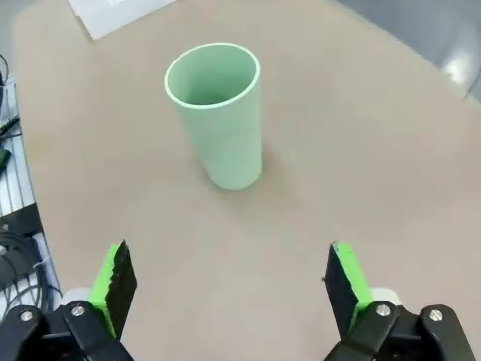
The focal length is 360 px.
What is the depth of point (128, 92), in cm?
55.6
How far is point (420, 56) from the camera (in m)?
1.732
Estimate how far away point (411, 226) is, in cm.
36.3
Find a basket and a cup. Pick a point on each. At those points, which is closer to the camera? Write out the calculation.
Basket: pixel (132, 4), depth ≈ 64.6 cm
Cup: pixel (215, 115), depth ≈ 30.5 cm
Depths: 30.5 < 64.6
Closer to the camera: cup
